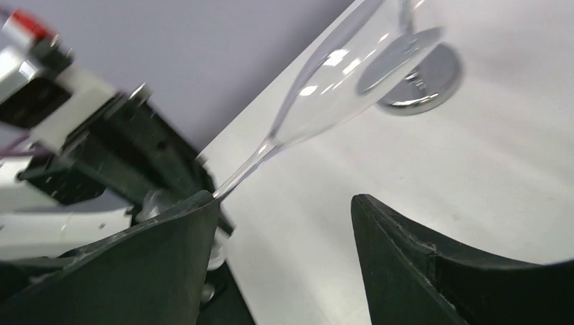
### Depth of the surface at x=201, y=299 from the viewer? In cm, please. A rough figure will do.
about 50cm

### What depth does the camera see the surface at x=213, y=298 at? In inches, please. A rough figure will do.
about 20in

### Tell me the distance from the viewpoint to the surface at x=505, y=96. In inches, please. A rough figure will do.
about 17in

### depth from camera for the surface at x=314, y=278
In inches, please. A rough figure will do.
about 17in

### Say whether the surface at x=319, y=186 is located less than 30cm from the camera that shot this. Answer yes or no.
no

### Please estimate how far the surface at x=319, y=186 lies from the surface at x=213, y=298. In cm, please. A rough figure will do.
about 25cm

